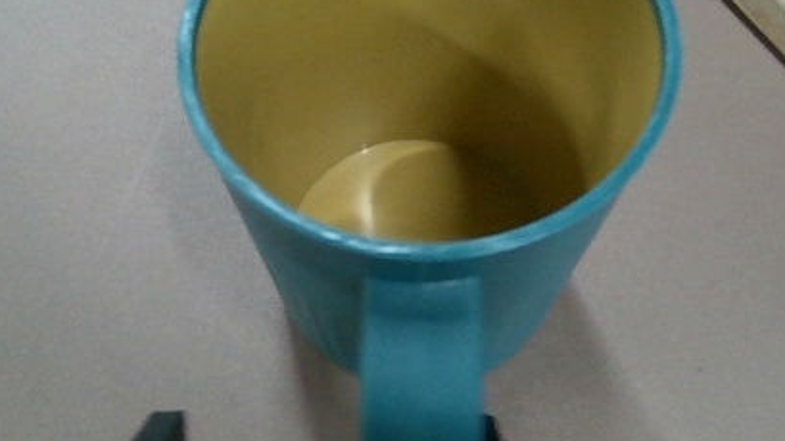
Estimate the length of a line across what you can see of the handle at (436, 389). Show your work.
Actual span ≈ 1.8 cm
Endpoints: (360, 391), (483, 389)
Apparent span = √((483 - 360)² + (391 - 389)²) = 123 px
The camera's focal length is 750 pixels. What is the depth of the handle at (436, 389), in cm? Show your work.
Distance from the camera = focal length · actual span / apparent span = 750 · 1.8 / 123 = 11.0 cm
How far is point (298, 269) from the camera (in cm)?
12.8
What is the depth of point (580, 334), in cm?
19.5
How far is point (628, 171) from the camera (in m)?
0.109
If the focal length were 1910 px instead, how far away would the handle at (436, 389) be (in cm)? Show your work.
Distance from the camera = focal length · actual span / apparent span = 1910 · 1.8 / 123 = 28.0 cm
